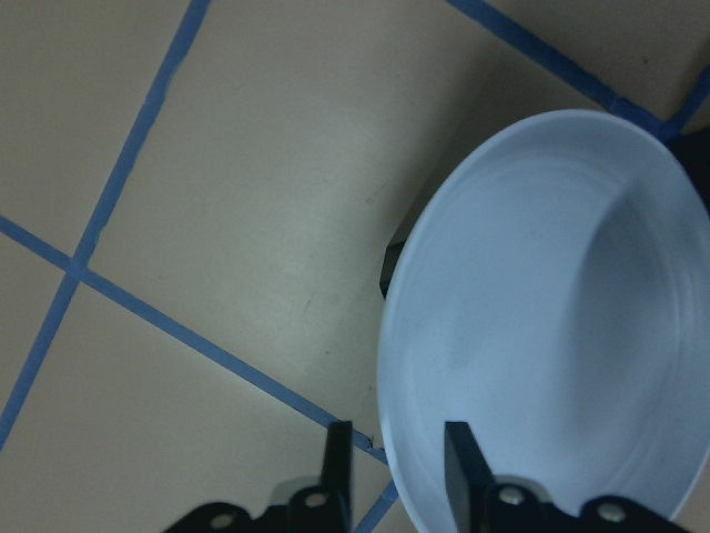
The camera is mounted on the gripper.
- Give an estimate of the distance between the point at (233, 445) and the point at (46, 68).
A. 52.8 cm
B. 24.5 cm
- B. 24.5 cm
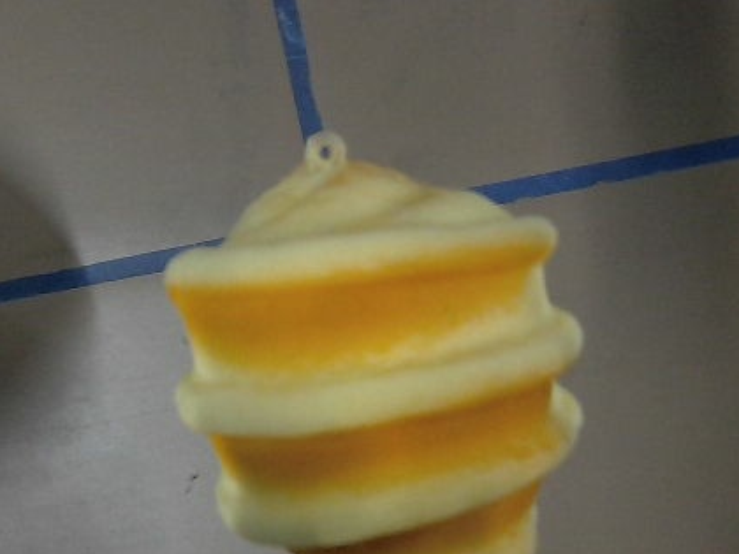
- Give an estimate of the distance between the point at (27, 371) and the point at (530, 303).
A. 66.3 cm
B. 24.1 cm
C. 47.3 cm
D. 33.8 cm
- D. 33.8 cm
